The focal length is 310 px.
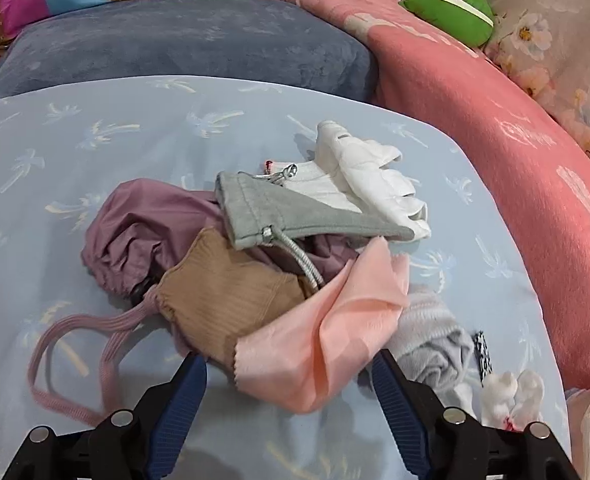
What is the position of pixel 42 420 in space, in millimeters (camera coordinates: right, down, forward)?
(-126, 84, 96)

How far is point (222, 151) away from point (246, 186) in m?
0.079

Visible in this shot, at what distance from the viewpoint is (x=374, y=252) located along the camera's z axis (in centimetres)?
13.9

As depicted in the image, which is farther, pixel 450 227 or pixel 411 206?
pixel 450 227

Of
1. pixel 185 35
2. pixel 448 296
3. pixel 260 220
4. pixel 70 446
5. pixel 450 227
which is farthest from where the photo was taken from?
pixel 185 35

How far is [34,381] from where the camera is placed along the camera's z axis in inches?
4.10

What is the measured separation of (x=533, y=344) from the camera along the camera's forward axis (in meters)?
0.205

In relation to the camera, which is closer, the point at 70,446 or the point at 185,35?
the point at 70,446

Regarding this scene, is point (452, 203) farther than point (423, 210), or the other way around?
point (452, 203)

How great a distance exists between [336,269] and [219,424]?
0.302 ft

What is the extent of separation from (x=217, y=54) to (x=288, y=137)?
0.274 m

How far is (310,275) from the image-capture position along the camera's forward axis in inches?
5.27

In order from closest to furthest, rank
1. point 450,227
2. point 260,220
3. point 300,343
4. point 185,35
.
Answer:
point 300,343
point 260,220
point 450,227
point 185,35

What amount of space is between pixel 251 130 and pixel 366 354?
20.0 cm

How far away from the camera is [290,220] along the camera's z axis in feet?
0.464

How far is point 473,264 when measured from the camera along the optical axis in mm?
234

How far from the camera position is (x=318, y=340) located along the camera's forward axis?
0.117m

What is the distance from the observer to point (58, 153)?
0.637 ft

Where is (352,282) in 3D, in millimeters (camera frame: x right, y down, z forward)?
(24, 18, 128)

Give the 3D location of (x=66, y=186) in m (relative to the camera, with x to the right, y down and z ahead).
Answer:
(-0.162, -0.044, 0.178)

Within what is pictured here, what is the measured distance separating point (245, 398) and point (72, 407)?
0.088 m

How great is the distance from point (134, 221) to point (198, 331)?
0.058 meters

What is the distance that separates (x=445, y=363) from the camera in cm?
12.8
